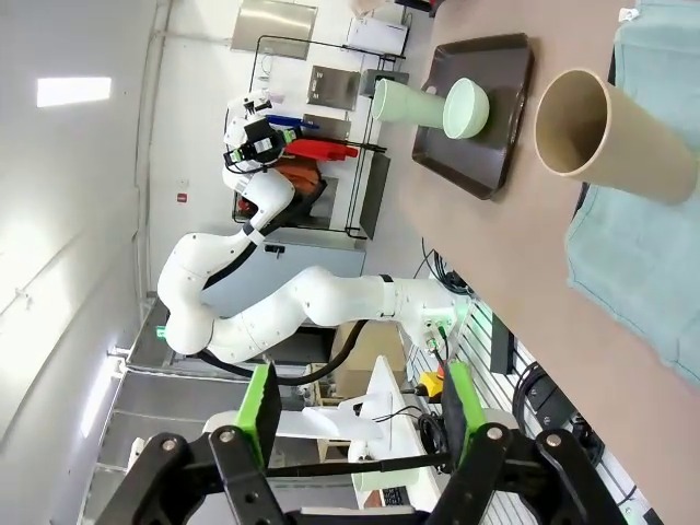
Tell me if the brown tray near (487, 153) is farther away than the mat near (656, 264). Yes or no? yes
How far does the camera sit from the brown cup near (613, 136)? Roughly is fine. Roughly 21 centimeters.
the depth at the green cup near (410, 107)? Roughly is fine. It's about 73 centimeters away.
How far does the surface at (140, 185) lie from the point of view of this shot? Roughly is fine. Depth: 404 centimeters.
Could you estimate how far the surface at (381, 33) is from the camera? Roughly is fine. Maybe 415 centimeters.
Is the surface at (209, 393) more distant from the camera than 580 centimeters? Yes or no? no
